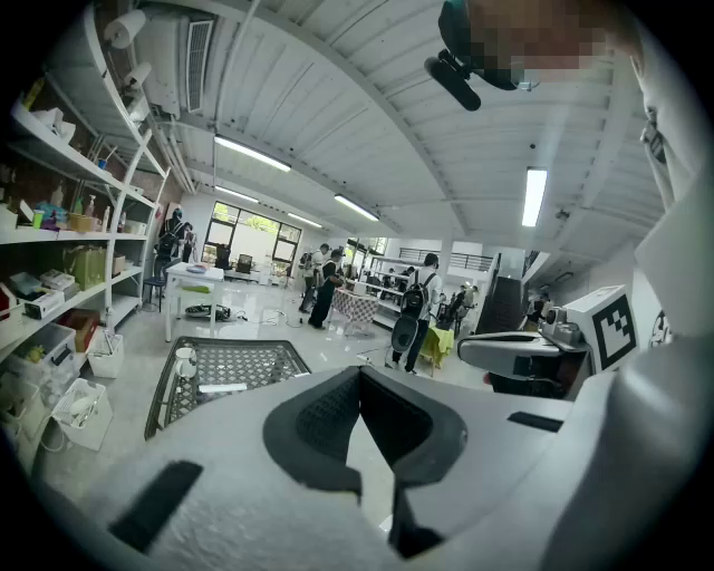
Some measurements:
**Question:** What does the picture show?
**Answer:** A fisheye view from a gripper in a bright workshop-like room, with cluttered shelves on the left, a dark perforated surface holding a white mug, and several people standing near tables in the background.

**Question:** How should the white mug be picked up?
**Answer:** Gently, by the handle or rim, kept upright

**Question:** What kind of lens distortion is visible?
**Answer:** Strong fisheye distortion with dark corners

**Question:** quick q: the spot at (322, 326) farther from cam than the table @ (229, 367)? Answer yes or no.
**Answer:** Yes

